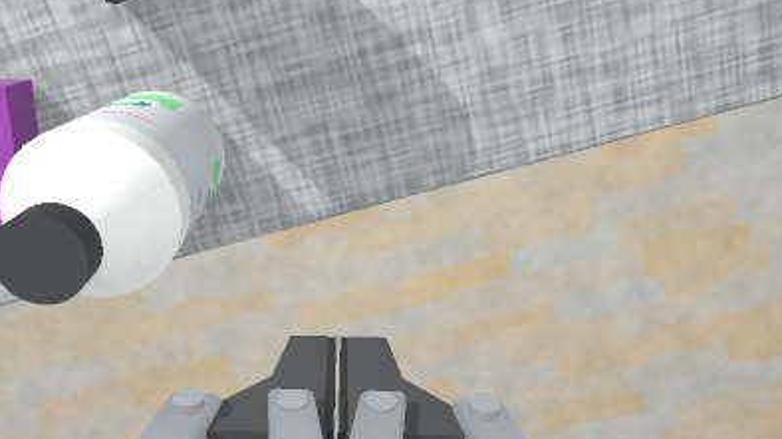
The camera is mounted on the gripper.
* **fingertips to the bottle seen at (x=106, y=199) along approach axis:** 101 mm
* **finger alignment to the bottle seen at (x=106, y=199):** 79 mm left; 1 mm up
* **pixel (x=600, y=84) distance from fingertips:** 264 mm
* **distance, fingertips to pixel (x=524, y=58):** 248 mm
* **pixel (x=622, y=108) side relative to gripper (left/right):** right
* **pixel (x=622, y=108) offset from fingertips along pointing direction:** 228 mm
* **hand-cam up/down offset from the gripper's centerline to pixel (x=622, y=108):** 9 mm up
